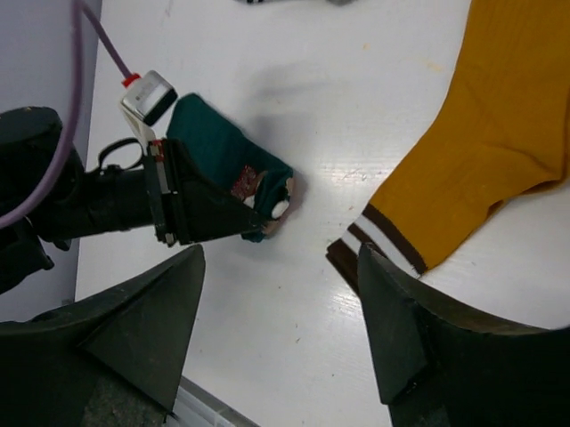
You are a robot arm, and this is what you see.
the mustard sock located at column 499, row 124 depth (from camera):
0.243 meters
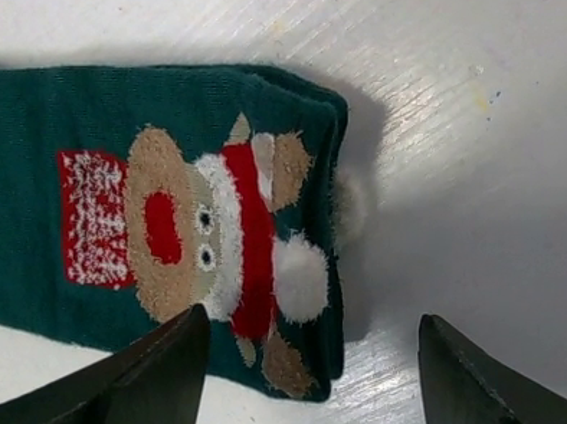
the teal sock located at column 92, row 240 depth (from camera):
0.173 meters
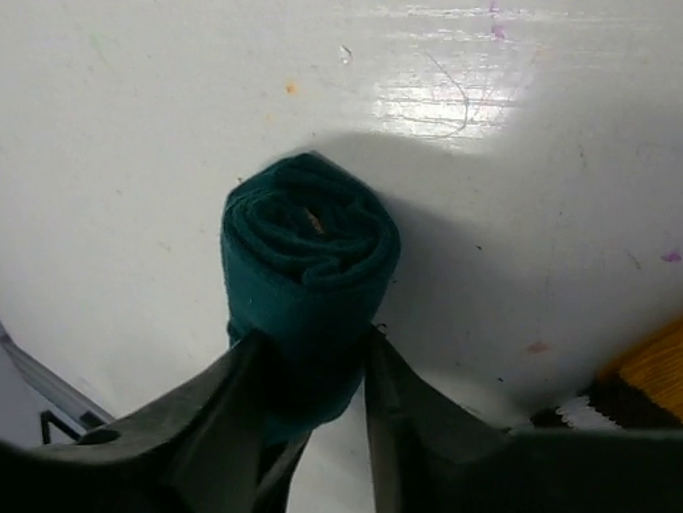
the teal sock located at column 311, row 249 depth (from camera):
0.130 meters
